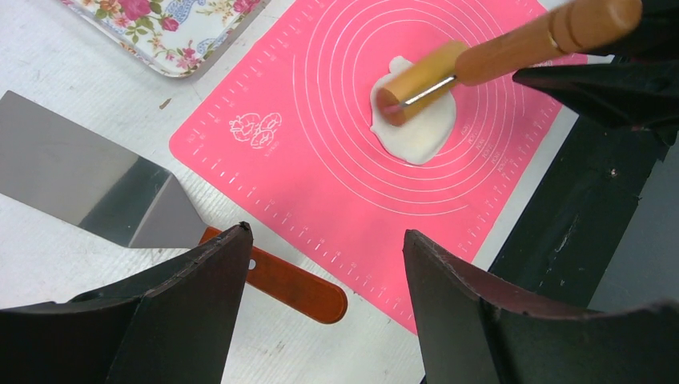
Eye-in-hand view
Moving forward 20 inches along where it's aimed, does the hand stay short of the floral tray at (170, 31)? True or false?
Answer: False
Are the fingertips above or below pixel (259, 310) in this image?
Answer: The fingertips appear above pixel (259, 310) in the image.
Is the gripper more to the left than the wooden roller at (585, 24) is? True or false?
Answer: True
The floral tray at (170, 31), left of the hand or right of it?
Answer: Hmm, left.
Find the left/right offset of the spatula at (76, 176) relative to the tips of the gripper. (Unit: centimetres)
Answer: Approximately 20.3 centimetres to the left.
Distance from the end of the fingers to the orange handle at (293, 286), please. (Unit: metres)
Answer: The fingertips are 0.094 metres from the orange handle at (293, 286).
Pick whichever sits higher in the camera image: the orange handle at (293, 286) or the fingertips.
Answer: The fingertips are higher in the camera image.
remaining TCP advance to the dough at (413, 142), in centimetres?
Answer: About 18.2 centimetres, forward only.
